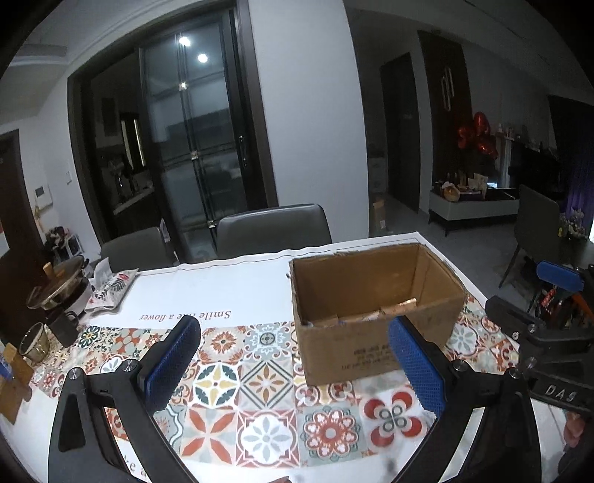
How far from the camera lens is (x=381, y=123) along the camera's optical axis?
116.66 inches

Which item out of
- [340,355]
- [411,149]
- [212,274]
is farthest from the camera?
[411,149]

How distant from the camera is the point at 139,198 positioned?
203.0 centimetres

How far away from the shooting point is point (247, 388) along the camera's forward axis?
0.322 m

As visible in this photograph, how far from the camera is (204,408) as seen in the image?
0.286 metres

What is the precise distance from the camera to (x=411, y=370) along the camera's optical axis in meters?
0.082

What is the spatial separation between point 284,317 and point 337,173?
1.116 m

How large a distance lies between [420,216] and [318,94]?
2088mm

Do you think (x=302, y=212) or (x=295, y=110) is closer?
(x=302, y=212)

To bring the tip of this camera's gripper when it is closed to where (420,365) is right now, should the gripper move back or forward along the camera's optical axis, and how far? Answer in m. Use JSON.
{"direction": "back", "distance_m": 0.055}

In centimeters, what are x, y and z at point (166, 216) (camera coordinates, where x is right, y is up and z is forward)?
(-94.2, 26.5, 148.4)

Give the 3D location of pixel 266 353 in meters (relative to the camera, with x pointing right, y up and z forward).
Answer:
(-0.051, -0.183, 0.383)

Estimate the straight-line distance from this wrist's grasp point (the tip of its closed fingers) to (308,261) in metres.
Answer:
0.233

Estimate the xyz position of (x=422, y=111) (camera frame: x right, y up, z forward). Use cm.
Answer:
(144.3, 158.9, 191.2)

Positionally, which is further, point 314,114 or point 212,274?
point 314,114

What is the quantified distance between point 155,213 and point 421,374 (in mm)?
2922

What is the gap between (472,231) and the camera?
2.040 m

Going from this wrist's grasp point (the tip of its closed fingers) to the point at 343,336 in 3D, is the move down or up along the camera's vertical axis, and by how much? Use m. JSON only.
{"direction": "down", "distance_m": 0.060}

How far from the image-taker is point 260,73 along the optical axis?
1.006 metres

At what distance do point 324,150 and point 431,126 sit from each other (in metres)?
1.592

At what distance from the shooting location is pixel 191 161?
1333mm

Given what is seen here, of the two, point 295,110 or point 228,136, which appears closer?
point 295,110

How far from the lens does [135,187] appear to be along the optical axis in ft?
8.394

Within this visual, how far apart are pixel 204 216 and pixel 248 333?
4.295ft

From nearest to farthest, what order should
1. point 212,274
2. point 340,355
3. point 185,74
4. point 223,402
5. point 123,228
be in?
point 340,355 → point 223,402 → point 212,274 → point 185,74 → point 123,228

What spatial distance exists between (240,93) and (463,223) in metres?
2.564

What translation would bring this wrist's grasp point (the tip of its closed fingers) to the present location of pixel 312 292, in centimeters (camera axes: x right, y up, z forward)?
(3.2, -3.3, 26.1)
